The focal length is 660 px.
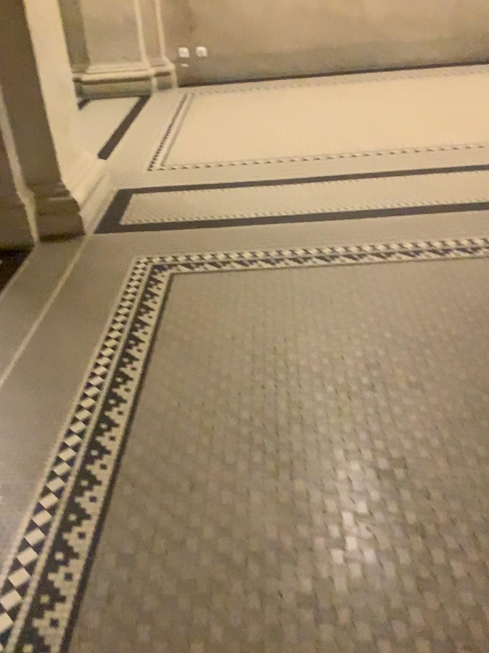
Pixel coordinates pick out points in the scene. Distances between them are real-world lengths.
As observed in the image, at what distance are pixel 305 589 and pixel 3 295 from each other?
196 centimetres

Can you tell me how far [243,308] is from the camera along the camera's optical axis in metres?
2.64

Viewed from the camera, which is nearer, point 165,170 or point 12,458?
point 12,458

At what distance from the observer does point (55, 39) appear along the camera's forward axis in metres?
3.45

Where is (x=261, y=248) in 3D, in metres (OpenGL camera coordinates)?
(0.08, 0.37, -3.12)

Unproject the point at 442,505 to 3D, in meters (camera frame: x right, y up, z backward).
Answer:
(0.50, -0.45, -1.69)

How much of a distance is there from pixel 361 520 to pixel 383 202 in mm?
2247

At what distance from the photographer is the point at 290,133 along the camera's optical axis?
474 cm

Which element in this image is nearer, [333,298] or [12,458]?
[12,458]

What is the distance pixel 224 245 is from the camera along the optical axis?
10.4ft

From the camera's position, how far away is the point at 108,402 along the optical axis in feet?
7.08

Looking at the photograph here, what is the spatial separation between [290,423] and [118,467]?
20.7 inches

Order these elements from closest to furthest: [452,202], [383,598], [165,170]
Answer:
1. [383,598]
2. [452,202]
3. [165,170]

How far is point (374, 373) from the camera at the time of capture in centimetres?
221

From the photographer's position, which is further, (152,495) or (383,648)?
(152,495)

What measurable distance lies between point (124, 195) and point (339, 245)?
1.48 metres

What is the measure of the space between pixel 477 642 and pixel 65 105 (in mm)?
3238

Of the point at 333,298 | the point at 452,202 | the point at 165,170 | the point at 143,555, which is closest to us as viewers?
the point at 143,555

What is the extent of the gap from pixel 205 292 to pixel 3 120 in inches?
54.6

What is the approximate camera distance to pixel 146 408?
2.12 m

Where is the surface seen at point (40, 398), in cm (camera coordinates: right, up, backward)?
(-68, -24, -220)

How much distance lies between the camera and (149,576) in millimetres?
1561

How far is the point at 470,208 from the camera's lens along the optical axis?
11.1 ft
